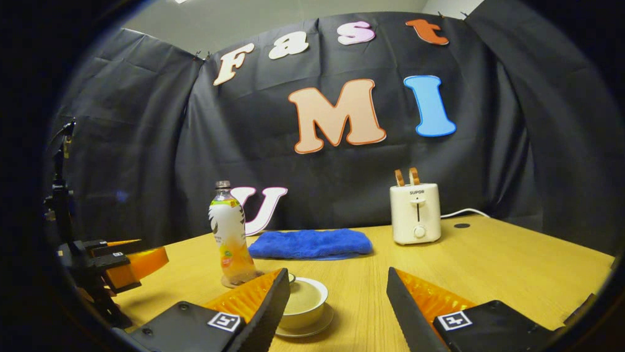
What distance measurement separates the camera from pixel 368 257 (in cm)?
40.7

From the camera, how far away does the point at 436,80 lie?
25.49 inches

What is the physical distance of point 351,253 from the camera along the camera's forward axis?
16.95 inches

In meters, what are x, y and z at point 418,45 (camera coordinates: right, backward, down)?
(0.495, -0.691, -0.767)

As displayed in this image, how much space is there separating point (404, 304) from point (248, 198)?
92.2 cm

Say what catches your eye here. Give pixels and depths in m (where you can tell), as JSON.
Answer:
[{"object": "teacup", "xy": [306, 300]}, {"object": "bottle", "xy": [230, 237], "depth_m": 0.310}]

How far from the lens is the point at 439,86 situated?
25.47 inches

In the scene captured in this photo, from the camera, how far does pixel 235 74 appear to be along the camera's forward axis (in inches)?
41.21

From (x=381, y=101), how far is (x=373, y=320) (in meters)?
0.830

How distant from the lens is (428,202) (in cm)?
41.4

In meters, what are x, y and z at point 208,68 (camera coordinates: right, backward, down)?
(-0.842, -1.178, -0.938)

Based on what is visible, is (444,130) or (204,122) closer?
(444,130)

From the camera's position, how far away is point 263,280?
120 millimetres

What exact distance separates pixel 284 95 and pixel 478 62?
0.980 metres

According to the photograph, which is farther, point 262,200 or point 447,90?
point 262,200

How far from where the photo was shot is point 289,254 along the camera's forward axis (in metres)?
0.458

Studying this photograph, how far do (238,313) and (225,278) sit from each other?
0.335m

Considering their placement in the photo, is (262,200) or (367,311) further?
(262,200)
